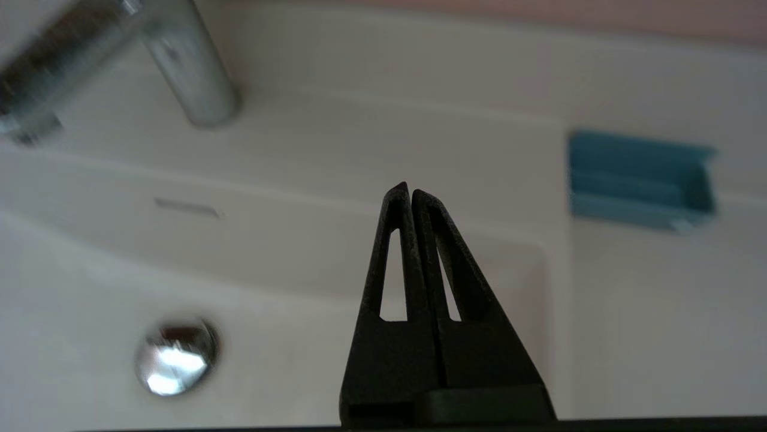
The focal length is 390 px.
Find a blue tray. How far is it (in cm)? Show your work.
Location: (641, 180)
Endpoints: (634, 224), (646, 138)
Span in pixels = √((646 - 634)² + (224 - 138)²) = 87 px
Physical span ≈ 6.8 cm
Distance from the camera = focal length × physical span / span in pixels = 390 × 6.8 / 87 = 30.5 cm
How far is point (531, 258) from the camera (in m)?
0.264
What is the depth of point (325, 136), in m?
0.322
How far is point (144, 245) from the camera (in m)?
0.393
